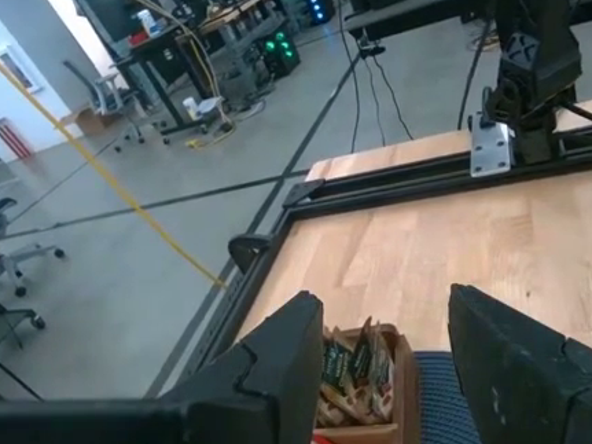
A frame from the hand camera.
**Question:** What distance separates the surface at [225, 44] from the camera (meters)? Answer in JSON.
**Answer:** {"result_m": 4.51}

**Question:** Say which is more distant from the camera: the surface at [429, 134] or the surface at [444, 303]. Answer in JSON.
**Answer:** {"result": "surface at [429, 134]"}

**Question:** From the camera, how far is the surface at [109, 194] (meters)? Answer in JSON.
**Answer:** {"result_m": 4.15}

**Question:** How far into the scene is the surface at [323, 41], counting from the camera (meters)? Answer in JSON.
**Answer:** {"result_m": 5.23}

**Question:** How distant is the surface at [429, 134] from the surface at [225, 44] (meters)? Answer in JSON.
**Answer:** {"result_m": 2.80}

